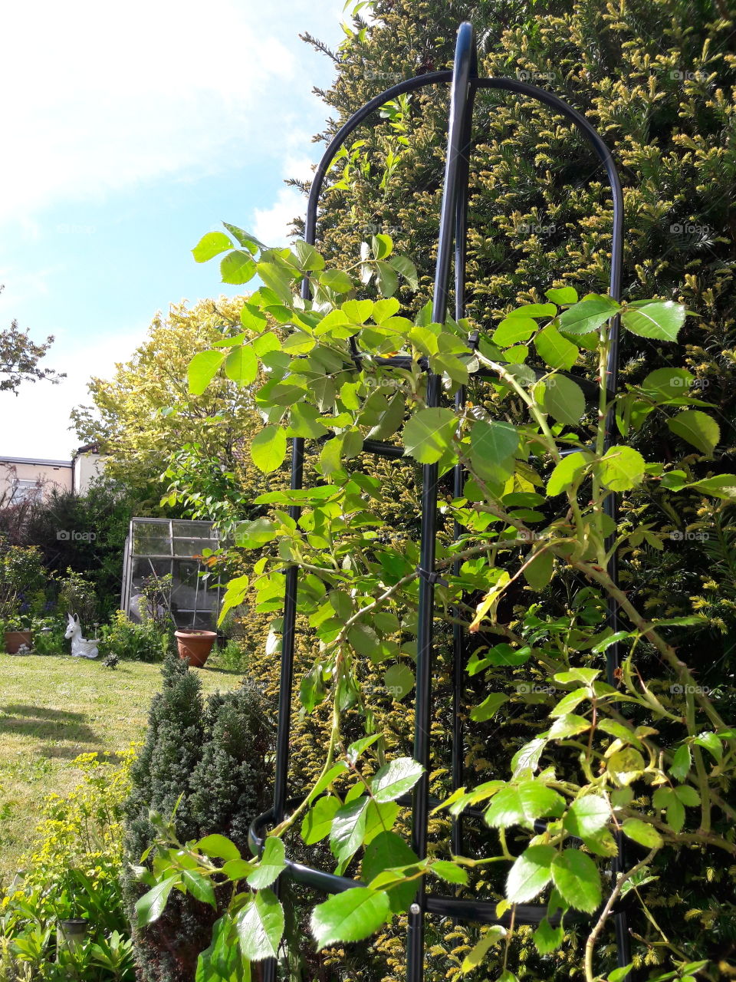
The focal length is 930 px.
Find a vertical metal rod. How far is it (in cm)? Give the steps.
Pixel: (462, 472)
Edges: (456, 849), (474, 90)
Apparent span = √((474 − 456)² + (849 − 90)²) = 759 px
Physical span ≈ 140.0 cm
Distance = focal length × physical span ÷ apparent span = 930 × 140.0 ÷ 759 = 171.5 cm
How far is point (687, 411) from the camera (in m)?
1.544
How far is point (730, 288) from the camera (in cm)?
169.4
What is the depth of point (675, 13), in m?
1.712
